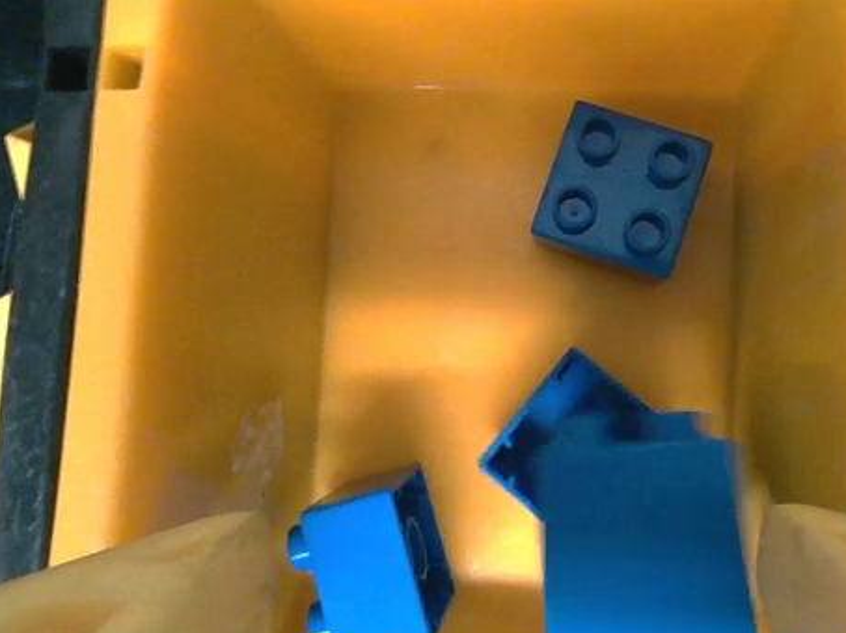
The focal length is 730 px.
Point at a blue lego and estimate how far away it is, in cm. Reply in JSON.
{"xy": [625, 177], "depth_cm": 15.7}
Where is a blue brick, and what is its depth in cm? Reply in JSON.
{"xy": [649, 620], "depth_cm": 10.1}
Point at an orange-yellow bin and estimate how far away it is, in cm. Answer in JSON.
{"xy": [351, 47], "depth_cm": 15.5}
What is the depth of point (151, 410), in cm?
10.8
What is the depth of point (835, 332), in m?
0.106
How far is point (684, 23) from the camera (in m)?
0.136
